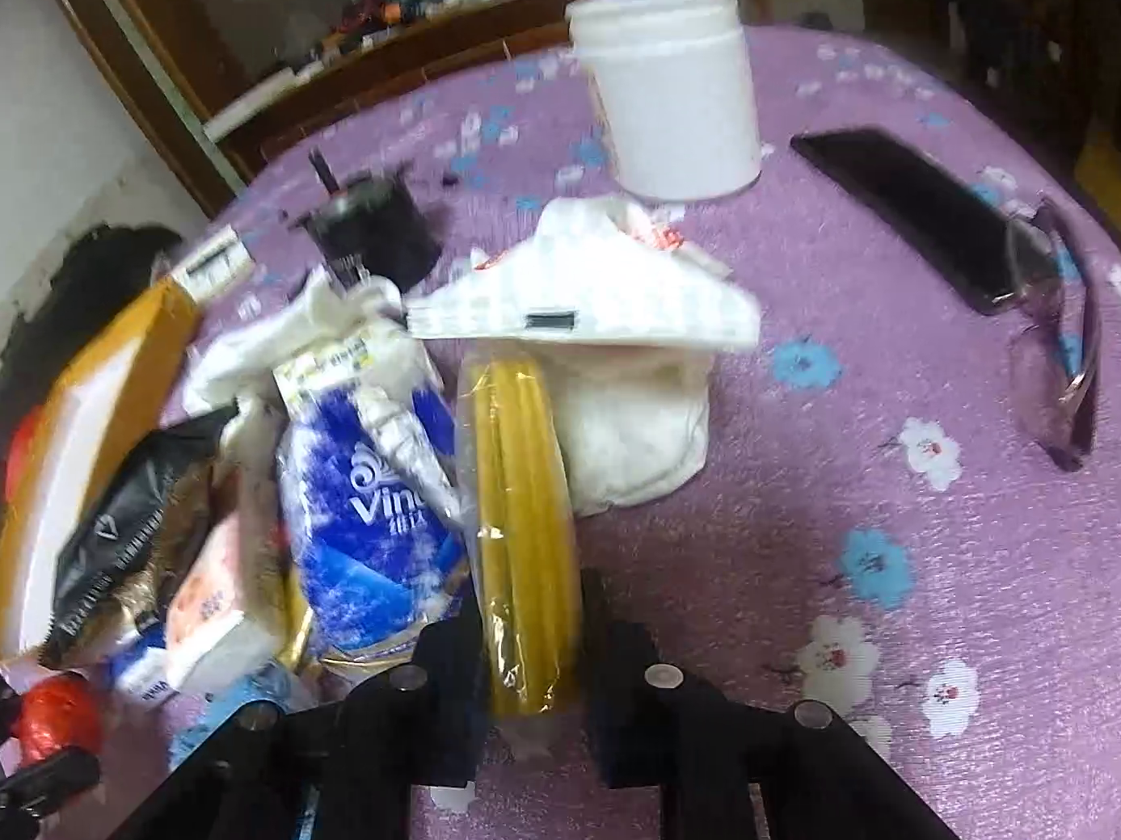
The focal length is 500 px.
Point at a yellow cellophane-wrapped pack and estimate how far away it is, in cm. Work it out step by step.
Position in the image: (524, 530)
Edges: (470, 540), (573, 528)
Size in pixels = √((573 − 470)² + (540 − 528)²) = 104 px
True size ≈ 2.1 cm
Depth = focal length × true size / size in pixels = 500 × 2.1 / 104 = 10.1 cm
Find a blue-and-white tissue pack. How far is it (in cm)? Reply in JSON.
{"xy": [371, 514], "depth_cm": 11.7}
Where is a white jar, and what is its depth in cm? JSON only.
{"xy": [666, 94], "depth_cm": 16.9}
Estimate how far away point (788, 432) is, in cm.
13.8
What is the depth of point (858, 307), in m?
0.15
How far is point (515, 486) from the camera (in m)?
0.10
